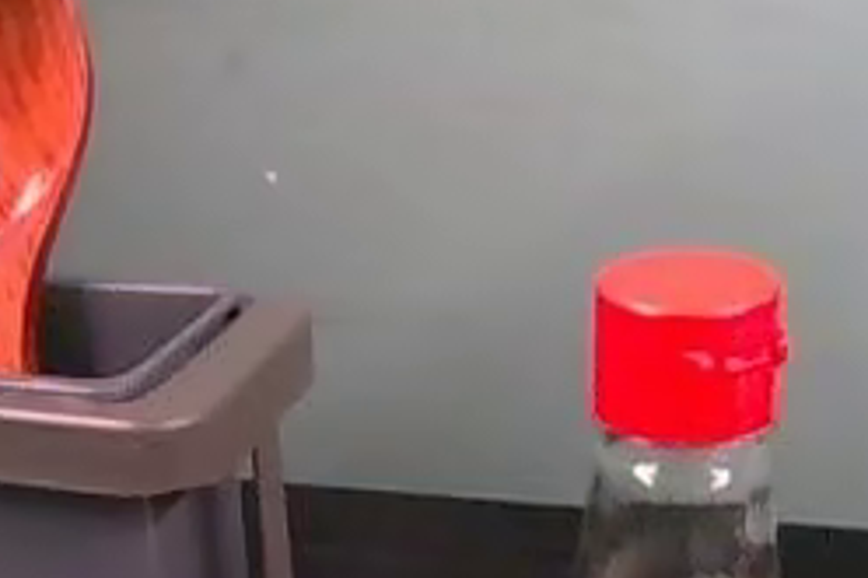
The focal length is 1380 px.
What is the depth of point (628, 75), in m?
0.74
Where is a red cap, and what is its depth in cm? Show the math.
Position in the image: (691, 345)
Endpoints: (596, 346), (785, 346)
Size in pixels = 785 − 596 = 189 px
Physical size ≈ 2.9 cm
Depth = focal length × physical size ÷ size in pixels = 1380 × 2.9 ÷ 189 = 21.2 cm
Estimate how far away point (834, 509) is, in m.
0.80
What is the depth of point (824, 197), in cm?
73.4
